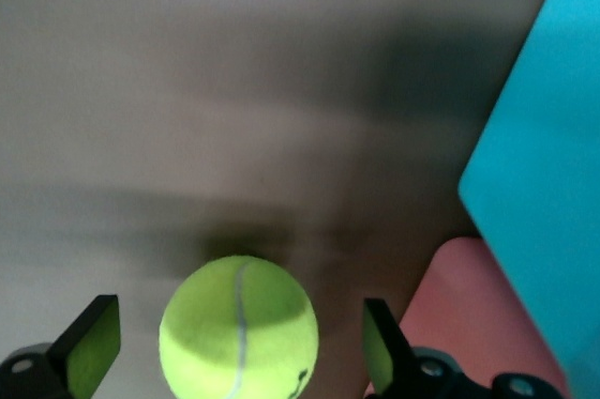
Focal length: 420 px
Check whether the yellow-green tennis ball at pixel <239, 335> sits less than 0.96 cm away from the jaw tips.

no

